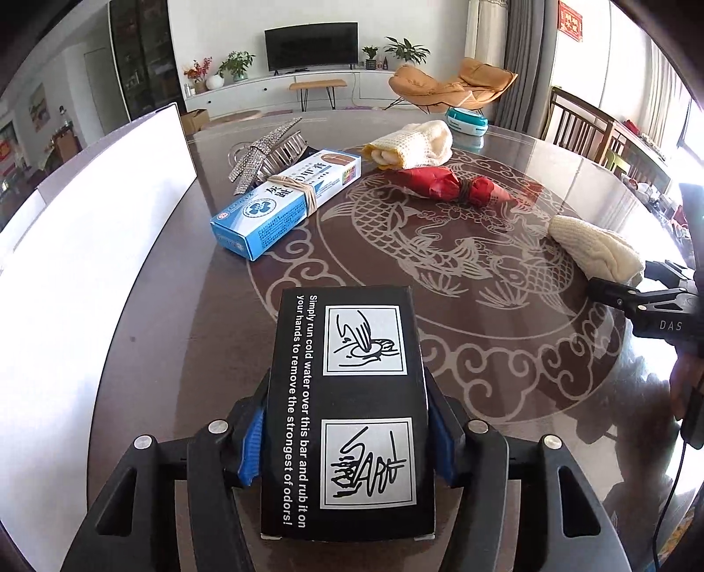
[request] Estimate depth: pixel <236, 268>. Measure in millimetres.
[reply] Its depth is about 175 millimetres.
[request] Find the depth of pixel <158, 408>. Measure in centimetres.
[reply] I'd say 11.6 centimetres.
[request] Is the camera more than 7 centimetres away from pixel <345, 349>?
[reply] yes
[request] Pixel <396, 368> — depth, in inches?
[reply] 3.7 inches or so.
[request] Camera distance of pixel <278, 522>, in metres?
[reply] Roughly 0.066 metres.
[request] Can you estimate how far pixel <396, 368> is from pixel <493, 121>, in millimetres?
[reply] About 3041 millimetres, straight-line.
